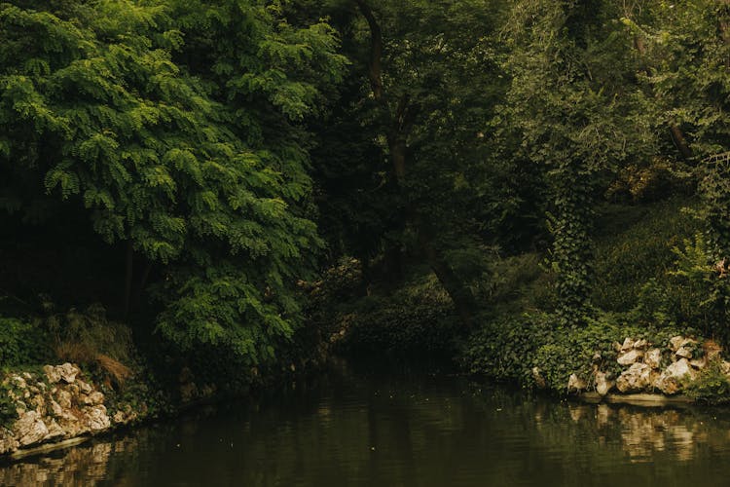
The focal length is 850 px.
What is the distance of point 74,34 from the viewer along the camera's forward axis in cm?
1659

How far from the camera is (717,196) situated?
17.9 metres

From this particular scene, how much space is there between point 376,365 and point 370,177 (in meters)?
6.75

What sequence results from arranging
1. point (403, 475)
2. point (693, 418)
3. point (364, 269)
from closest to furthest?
point (403, 475), point (693, 418), point (364, 269)

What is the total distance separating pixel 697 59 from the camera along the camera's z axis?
18562 mm

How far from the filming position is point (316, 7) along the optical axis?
2630 cm

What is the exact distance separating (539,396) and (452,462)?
7.37 metres

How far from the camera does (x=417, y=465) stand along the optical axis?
531 inches

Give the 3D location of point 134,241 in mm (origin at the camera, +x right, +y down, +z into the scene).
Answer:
(-4941, -52, 18219)

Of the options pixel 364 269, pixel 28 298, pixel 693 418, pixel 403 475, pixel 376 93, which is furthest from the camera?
pixel 364 269

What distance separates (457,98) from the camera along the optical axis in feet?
84.3

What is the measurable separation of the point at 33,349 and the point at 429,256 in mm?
13018

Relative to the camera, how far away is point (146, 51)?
18.7 metres

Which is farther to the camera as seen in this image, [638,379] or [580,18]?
[580,18]

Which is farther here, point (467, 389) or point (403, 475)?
point (467, 389)

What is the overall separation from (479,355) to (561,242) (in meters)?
4.42

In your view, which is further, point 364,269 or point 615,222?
point 364,269

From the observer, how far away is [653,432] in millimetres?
14938

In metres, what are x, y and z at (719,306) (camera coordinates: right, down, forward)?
(7.57, 1.34, 18.11)

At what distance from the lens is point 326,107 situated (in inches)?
1037

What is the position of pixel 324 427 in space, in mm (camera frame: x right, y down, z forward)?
(-838, 3806, 17609)

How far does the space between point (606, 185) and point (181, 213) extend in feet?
50.8

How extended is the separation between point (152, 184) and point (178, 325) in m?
3.54
